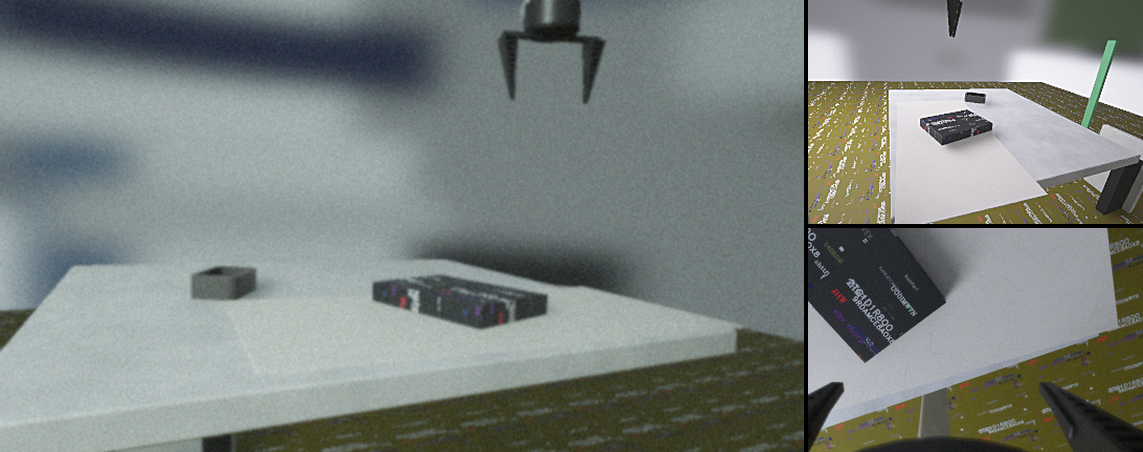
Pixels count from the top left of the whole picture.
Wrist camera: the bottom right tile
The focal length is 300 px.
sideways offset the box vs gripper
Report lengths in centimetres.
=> 9.9 to the left
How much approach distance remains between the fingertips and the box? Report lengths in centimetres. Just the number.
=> 23.1
